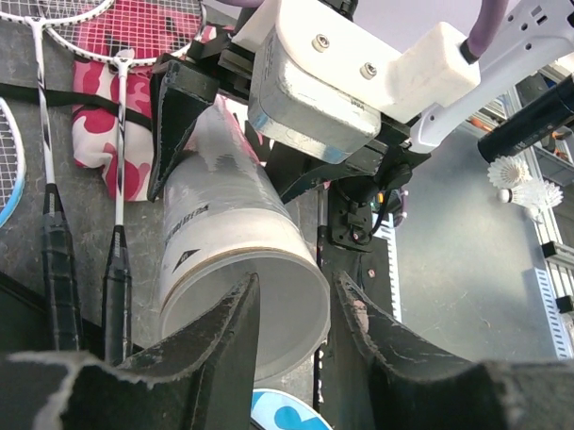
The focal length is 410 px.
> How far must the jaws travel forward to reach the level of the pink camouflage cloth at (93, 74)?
About 14 in along the axis.
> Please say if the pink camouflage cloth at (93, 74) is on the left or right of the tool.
Left, no doubt.
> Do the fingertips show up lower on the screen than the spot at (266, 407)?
No.
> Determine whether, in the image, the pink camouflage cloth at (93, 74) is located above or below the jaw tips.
The pink camouflage cloth at (93, 74) appears above the jaw tips in the image.
